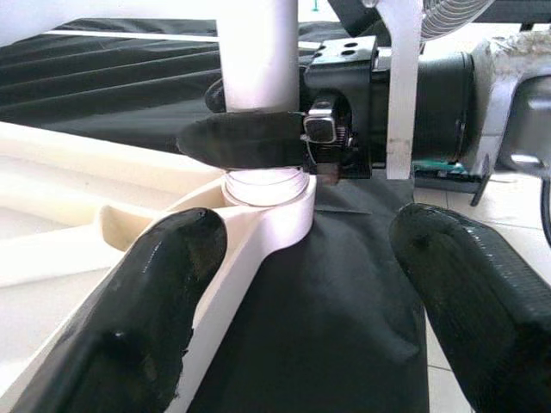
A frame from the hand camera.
[request] At which pixel can you see a corner socket, and how far away, in m?
[reply] [266, 202], 0.21 m
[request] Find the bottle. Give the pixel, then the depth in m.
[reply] No bottle in view, so I can't say.
